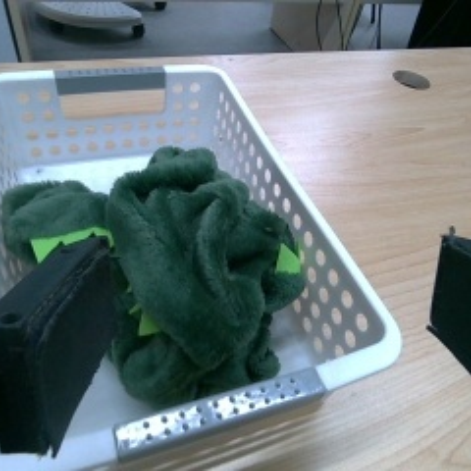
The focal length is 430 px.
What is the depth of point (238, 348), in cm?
17.2
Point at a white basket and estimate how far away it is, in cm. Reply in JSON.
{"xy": [334, 330], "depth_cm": 22.8}
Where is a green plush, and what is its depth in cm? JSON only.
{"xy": [199, 240], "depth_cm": 18.1}
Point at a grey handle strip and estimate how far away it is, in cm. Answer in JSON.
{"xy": [93, 81], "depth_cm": 30.7}
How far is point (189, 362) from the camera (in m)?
0.173
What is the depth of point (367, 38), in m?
1.832
